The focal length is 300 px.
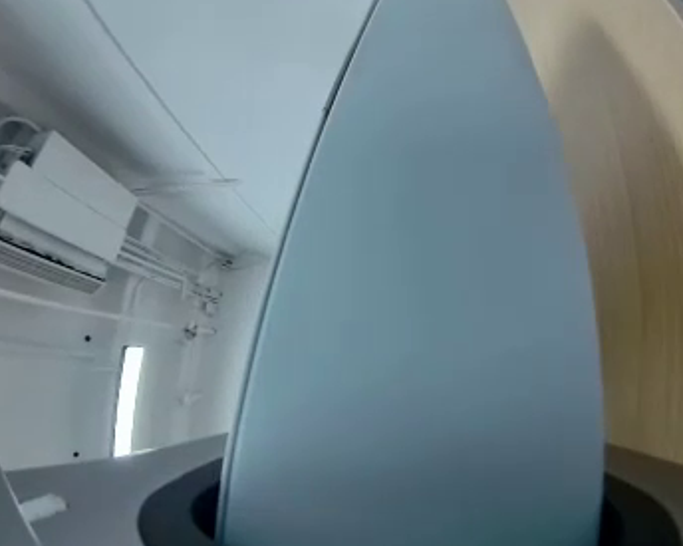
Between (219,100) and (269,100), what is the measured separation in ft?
0.971

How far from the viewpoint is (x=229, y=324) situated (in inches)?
161.41

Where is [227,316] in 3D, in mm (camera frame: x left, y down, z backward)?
(1590, 591, -4131)

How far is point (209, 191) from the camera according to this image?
252.3 cm

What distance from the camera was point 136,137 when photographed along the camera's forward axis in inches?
76.12

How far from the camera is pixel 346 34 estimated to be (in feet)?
3.110

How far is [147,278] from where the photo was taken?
3189 mm

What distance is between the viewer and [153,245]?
3149mm

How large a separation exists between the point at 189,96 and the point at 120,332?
8.432ft

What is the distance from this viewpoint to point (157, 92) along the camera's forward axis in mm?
1469

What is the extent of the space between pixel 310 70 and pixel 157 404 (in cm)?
389.2

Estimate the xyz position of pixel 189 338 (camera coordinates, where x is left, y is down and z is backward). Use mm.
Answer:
(2030, 843, -3852)

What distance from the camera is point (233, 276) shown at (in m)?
4.213

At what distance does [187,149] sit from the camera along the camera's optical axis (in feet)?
6.515

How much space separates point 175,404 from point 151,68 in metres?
3.751

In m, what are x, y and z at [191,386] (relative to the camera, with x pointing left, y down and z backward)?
(2.071, 1.497, -3.847)

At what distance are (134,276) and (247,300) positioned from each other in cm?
147.1
